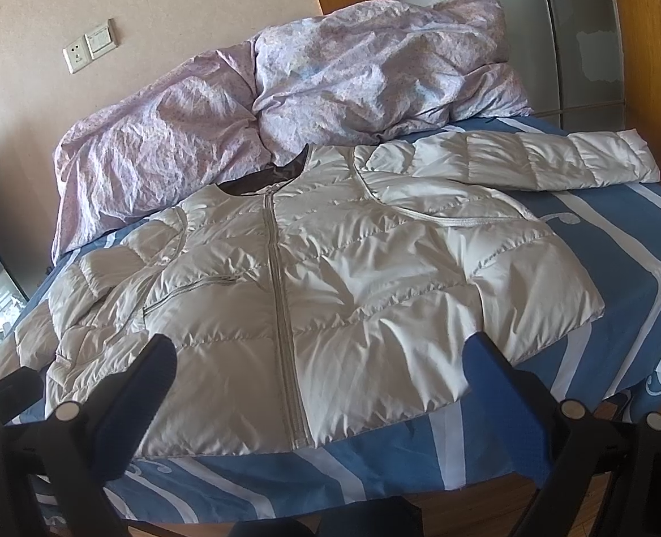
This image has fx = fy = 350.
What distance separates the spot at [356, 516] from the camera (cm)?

35.8 cm.

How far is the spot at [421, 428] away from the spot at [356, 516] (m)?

0.197 m.

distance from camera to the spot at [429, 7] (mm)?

572 mm.

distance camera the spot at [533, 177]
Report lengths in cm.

39.2 cm.

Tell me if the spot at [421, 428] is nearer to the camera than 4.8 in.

Nope.

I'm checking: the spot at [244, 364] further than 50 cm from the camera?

Nope.

